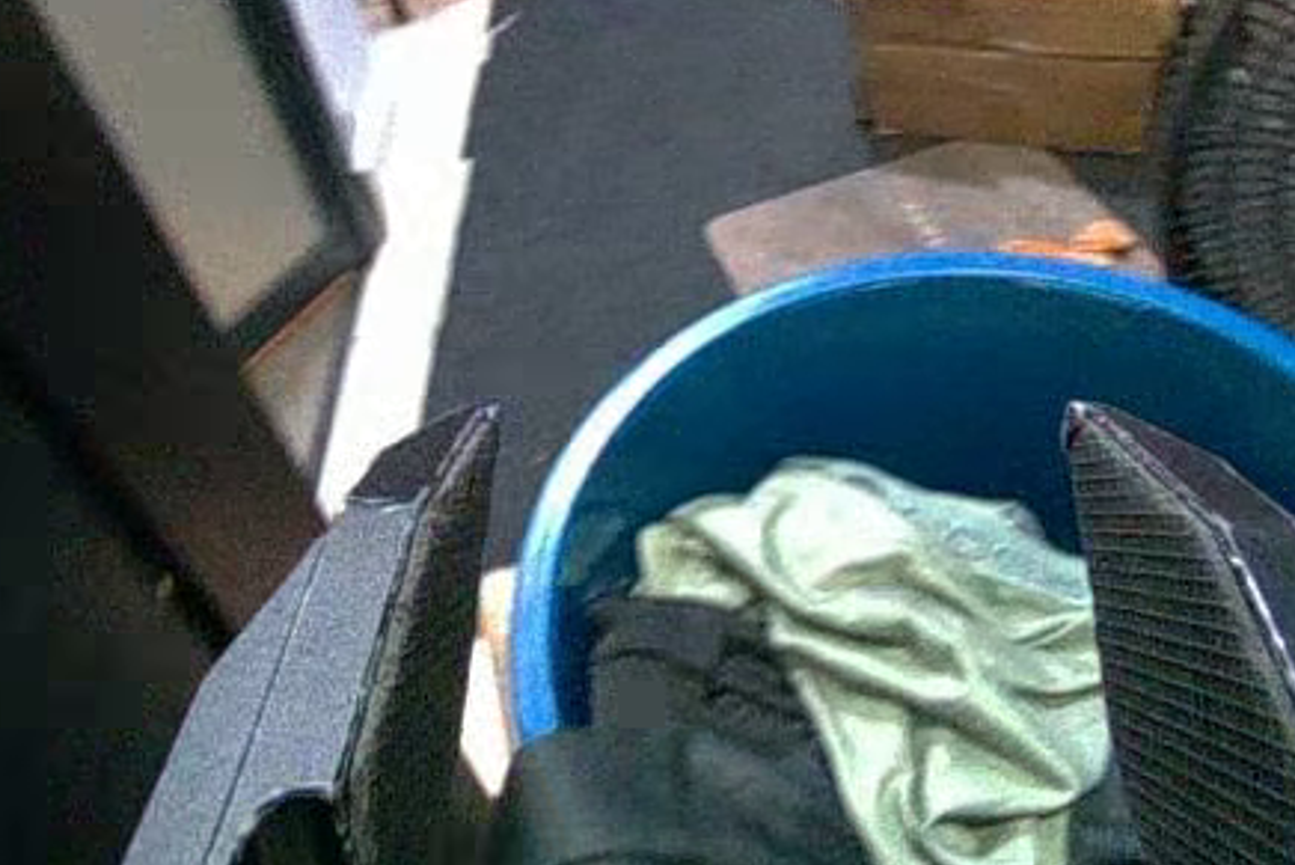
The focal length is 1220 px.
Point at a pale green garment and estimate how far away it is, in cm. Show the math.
Position in the image: (925, 619)
Endpoints: (775, 473), (1068, 836)
Apparent span = sqrt((1068 - 775)^2 + (836 - 473)^2) = 466 px
Physical span: about 15.7 cm
Distance from the camera = focal length * physical span / apparent span = 1220 * 15.7 / 466 = 41.1 cm
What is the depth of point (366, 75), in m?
1.316
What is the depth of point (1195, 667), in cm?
8.6
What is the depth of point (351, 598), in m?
0.083
